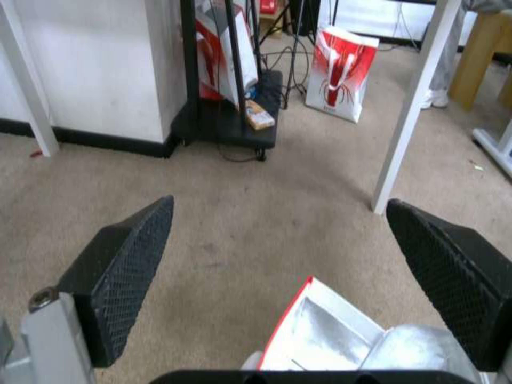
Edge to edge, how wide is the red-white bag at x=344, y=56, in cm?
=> Around 27 cm, I'd say.
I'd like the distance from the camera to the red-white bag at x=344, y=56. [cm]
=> Looks like 122 cm.
